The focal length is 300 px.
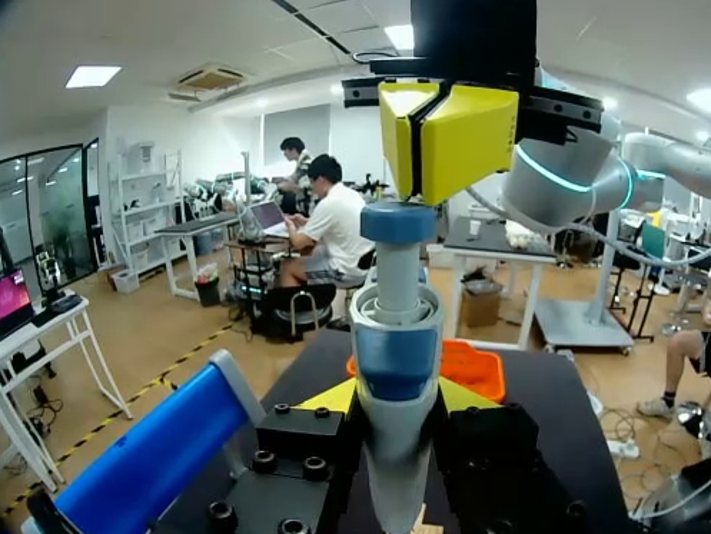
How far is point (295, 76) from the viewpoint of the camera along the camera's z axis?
3572mm

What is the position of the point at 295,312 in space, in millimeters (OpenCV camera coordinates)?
(-276, 207, 1360)

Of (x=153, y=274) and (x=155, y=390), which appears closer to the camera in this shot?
(x=155, y=390)

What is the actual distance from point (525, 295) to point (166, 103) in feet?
19.35

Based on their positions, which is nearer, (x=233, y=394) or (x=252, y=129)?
(x=233, y=394)

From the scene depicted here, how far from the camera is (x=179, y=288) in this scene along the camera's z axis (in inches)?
127.85

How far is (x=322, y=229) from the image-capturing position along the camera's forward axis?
1.95m

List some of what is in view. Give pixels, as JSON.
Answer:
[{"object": "pipette", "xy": [395, 340]}]

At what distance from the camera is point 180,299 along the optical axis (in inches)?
116.41

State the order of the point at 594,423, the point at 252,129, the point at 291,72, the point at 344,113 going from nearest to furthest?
the point at 594,423
the point at 291,72
the point at 344,113
the point at 252,129

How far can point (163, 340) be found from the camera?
2182 mm

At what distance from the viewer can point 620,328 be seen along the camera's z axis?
1.72 meters

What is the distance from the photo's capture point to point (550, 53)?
2128 mm

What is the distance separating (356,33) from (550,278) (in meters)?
3.56

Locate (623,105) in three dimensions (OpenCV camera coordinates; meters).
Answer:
(3.790, -2.414, 2.629)

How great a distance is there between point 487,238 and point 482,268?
3.014ft

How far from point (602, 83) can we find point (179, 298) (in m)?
5.60

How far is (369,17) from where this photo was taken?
2.04 metres
